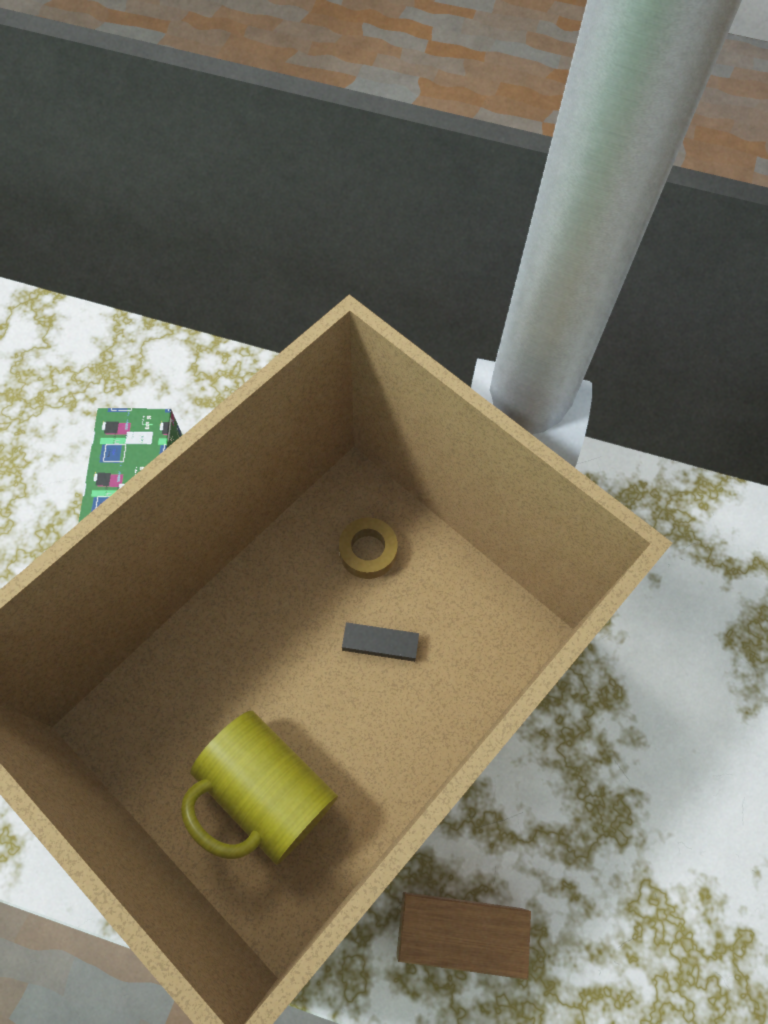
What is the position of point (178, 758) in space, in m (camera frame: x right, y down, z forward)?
(-0.176, 0.211, 0.675)

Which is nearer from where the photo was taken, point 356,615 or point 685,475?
point 356,615

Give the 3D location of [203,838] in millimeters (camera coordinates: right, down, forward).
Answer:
(-133, 241, 582)

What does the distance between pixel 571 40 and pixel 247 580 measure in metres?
2.338

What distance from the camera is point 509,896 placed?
0.640m

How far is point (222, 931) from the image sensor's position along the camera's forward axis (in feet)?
1.919

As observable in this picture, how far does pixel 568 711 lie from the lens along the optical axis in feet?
2.298

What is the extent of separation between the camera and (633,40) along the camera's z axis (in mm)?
367

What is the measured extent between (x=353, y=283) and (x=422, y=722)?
1.586 feet

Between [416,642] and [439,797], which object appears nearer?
[439,797]

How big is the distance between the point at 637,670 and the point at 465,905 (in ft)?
0.843

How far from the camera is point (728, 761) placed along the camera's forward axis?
0.686 meters

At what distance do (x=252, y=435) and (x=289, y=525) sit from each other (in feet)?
0.550

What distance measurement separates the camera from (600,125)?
1.336ft

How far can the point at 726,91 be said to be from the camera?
7.608 ft

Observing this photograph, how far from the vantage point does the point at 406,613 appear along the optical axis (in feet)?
2.396

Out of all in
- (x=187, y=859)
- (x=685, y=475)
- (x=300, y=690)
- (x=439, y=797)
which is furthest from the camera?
(x=685, y=475)
